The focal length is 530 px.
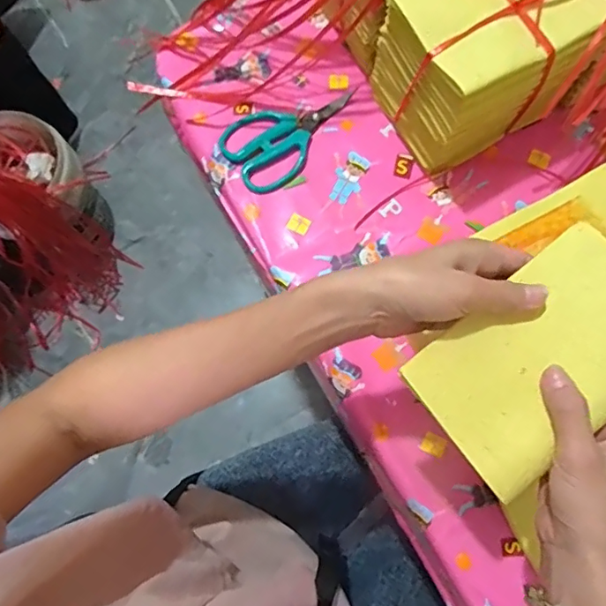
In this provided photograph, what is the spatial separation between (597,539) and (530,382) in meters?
0.097

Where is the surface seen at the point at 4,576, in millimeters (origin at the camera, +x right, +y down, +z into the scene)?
(-120, 111, 216)

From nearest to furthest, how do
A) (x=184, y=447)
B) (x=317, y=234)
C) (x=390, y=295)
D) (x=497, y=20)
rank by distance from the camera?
(x=390, y=295)
(x=497, y=20)
(x=317, y=234)
(x=184, y=447)

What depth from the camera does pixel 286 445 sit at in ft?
2.149

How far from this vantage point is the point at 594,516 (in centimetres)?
29.0

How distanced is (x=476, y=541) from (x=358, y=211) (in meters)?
0.325

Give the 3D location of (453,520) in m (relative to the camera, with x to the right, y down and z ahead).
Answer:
(0.131, 0.190, 0.443)

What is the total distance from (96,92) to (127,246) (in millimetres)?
428

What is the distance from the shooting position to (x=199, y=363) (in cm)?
35.0

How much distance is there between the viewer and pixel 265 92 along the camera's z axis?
560 mm

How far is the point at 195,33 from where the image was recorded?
58.2 cm

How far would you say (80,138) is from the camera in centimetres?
140.0

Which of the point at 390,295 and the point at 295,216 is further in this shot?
the point at 295,216

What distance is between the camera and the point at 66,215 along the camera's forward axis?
1178mm

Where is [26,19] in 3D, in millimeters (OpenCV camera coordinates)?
(-722, -742, 1455)

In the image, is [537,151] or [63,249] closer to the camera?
[537,151]

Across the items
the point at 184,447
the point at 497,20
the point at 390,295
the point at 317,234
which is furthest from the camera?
the point at 184,447

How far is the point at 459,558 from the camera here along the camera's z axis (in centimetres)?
42.5

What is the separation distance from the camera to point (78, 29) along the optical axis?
4.875 feet

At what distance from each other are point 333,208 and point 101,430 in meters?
0.304

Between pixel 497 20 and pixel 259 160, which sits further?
pixel 259 160

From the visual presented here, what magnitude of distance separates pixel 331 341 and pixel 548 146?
365 millimetres

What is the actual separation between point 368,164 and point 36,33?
132.6 centimetres
